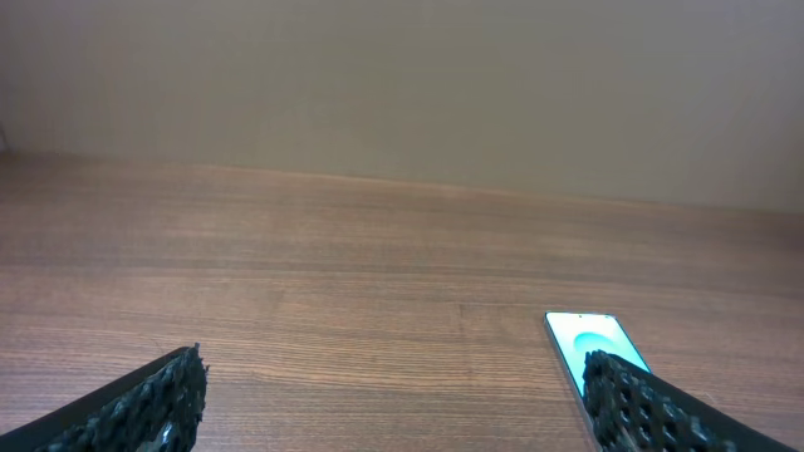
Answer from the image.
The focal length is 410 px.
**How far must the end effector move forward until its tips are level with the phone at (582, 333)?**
21.1 cm

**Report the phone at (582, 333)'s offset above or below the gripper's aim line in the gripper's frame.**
17.0 cm down

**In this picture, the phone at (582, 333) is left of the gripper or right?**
right

